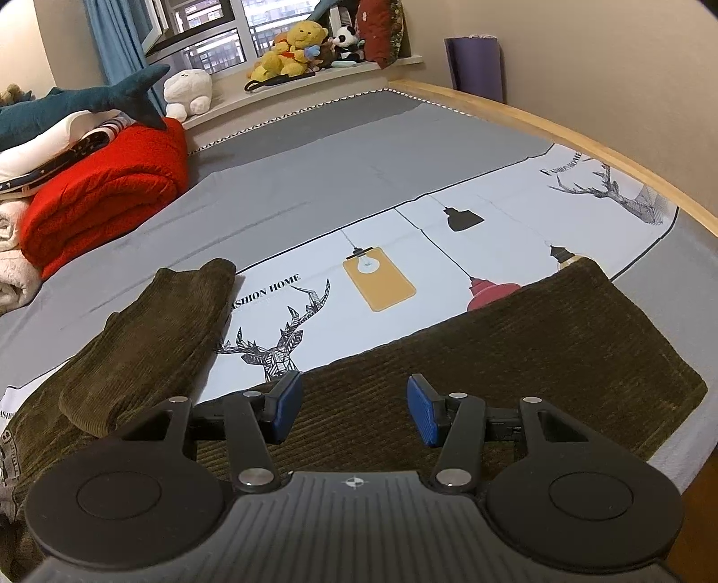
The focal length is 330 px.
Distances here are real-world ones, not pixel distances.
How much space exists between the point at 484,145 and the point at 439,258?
40.2 centimetres

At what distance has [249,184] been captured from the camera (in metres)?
0.736

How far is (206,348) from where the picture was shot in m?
0.376

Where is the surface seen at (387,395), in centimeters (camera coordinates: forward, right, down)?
(29.6, 2.8, 8.5)

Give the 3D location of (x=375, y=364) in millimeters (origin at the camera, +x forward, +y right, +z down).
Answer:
(320, 18, 60)

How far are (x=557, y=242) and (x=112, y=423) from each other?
613mm

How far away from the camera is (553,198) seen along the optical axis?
47.0cm

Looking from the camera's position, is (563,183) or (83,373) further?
(563,183)

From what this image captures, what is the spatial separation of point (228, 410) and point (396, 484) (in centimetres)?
5.1

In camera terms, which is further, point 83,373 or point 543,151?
point 543,151

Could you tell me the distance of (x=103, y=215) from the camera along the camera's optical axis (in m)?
0.688

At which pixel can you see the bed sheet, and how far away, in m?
[382,287], 0.413 m

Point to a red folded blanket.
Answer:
[103,193]

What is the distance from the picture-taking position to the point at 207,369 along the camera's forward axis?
374 mm

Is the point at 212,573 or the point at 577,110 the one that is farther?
the point at 577,110

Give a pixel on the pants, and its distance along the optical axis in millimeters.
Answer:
(529, 359), 287 millimeters

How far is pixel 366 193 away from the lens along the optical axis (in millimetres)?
587

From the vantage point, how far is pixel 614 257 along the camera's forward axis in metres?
0.357

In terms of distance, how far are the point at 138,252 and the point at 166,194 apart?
197 millimetres

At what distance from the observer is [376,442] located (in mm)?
266
